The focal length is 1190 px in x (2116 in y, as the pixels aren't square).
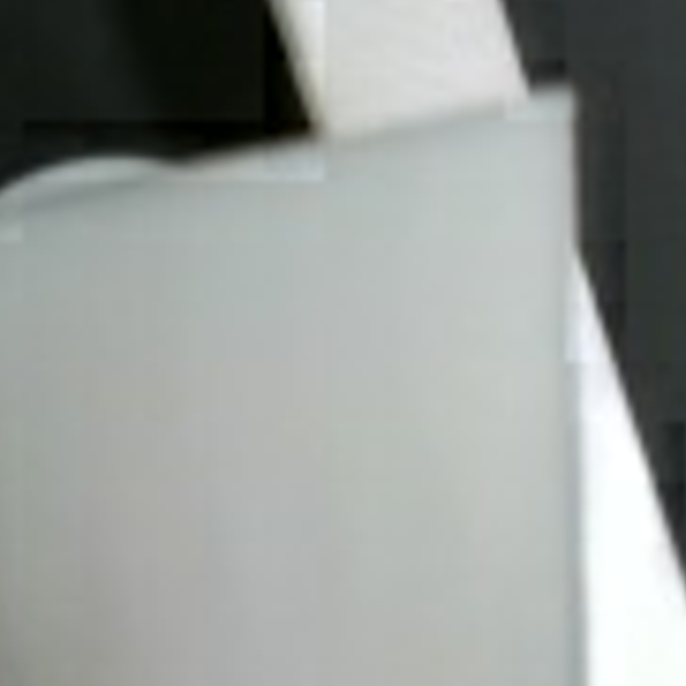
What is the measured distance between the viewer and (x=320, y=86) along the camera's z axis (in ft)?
0.44

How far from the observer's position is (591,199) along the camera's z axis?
0.17 m

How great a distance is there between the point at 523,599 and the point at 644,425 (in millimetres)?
75

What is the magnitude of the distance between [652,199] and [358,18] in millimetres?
60

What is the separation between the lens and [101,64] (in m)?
0.16

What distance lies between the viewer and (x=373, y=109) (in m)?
0.13

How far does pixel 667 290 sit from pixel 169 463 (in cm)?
9.6

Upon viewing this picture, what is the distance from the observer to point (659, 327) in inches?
6.97

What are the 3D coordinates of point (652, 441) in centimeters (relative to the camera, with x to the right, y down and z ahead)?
(4.5, 0.8, 17.9)

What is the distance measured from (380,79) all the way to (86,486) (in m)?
0.05

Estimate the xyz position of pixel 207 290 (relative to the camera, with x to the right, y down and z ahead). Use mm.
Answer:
(-12, -3, 103)

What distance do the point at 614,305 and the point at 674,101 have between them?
0.058 feet

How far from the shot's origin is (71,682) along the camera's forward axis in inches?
4.07

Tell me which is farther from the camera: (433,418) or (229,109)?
(229,109)

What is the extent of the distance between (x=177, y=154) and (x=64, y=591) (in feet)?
0.21

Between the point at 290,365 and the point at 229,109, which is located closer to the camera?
the point at 290,365

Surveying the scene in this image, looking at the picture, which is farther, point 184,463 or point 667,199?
point 667,199

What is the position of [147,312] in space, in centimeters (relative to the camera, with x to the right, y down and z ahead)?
(-1.7, -0.1, 10.2)

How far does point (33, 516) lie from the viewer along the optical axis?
10.2cm

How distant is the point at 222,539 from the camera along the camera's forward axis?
10.4cm

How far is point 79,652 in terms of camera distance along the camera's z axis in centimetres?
10.3
